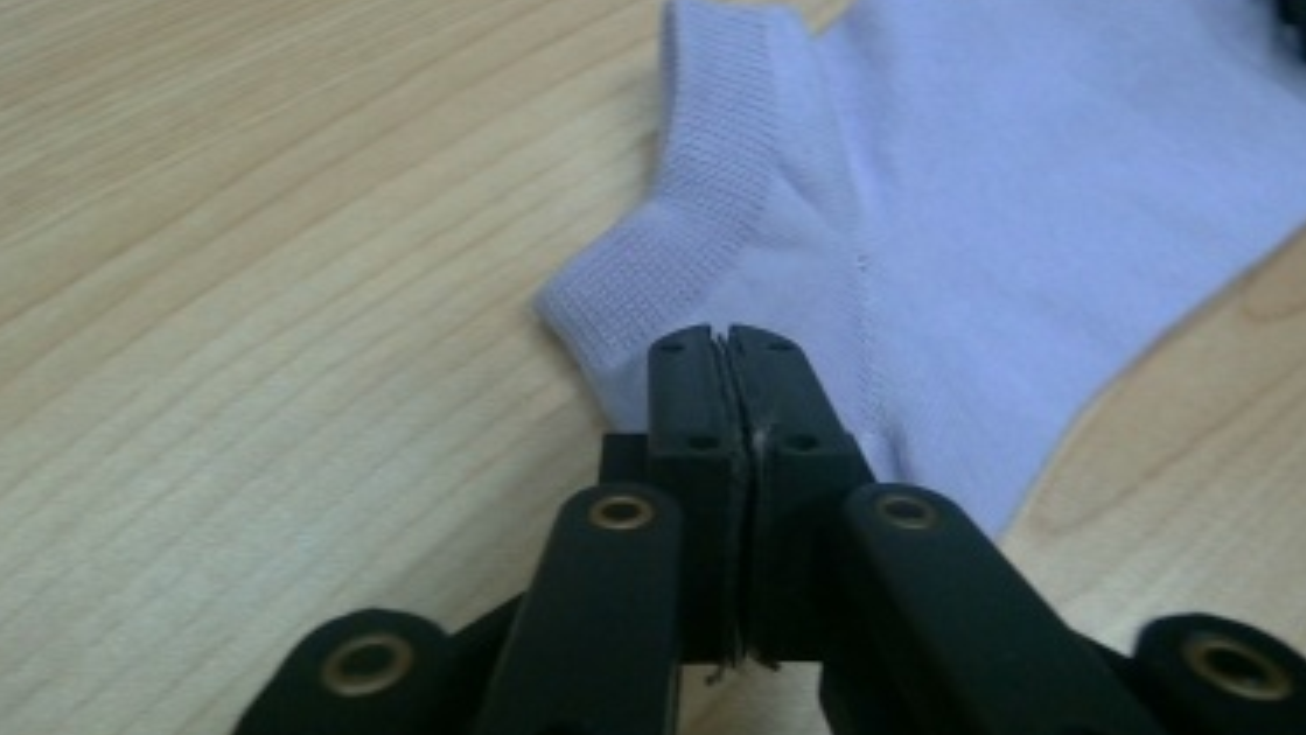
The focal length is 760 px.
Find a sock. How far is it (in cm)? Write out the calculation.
Location: (975, 180)
Edge pixels: (765, 9), (1122, 365)
Size in pixels = √((1122 − 765)² + (365 − 9)²) = 504 px
Real size ≈ 8.3 cm
Distance = focal length × real size ÷ size in pixels = 760 × 8.3 ÷ 504 = 12.5 cm
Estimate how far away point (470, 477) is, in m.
0.11
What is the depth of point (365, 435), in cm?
11.0
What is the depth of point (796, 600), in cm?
7.6
